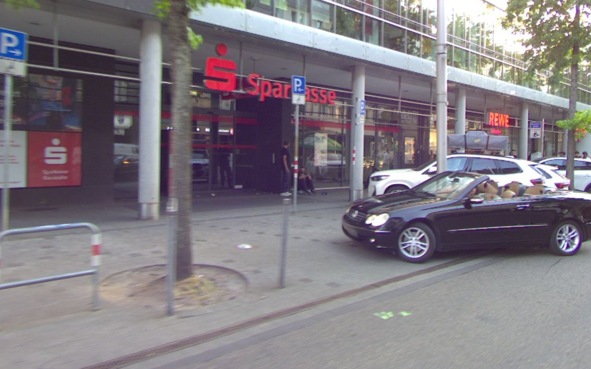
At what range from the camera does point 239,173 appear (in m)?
17.1

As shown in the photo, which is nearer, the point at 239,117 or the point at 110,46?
the point at 110,46

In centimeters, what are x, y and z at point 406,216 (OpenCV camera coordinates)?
(167, 47, 686)

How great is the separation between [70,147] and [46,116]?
881mm

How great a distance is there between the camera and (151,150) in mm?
13383

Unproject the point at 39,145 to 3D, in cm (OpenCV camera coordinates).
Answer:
(-595, -87, 1039)

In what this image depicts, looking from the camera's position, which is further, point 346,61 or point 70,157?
point 346,61

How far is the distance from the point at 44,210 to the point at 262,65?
6.98 meters

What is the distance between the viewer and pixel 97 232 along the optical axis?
7.82m

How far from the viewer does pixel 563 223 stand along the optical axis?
748cm

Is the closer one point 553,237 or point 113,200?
point 553,237

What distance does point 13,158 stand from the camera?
1007 centimetres

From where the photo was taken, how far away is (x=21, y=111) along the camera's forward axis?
396 inches

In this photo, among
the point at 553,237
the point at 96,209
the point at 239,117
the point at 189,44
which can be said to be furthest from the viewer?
the point at 239,117

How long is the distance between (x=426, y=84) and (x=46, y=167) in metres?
13.0

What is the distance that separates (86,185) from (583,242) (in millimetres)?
10587

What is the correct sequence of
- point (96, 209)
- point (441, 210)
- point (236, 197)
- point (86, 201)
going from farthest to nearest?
point (236, 197)
point (86, 201)
point (96, 209)
point (441, 210)

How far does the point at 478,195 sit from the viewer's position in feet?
22.3

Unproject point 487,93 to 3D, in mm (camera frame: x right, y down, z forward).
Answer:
(8363, -3833, 19562)

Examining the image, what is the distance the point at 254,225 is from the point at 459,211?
3987mm

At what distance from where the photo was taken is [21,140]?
1013cm

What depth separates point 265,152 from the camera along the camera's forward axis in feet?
52.5

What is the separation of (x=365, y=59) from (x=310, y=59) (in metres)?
1.68
